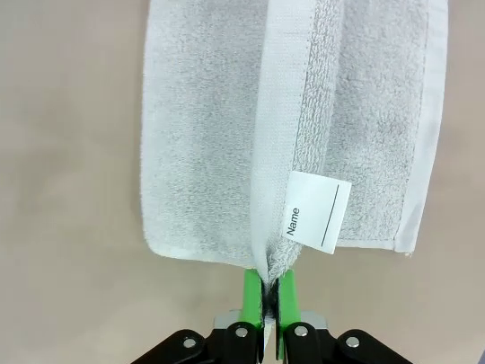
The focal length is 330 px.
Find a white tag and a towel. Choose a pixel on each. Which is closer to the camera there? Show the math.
White tag: at (316, 199), depth ≈ 14.5 cm
Towel: at (348, 80), depth ≈ 18.4 cm
Comparison: 14.5 < 18.4
Closer: white tag
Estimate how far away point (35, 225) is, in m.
0.21
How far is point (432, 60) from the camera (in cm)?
17.9
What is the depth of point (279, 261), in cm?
14.3
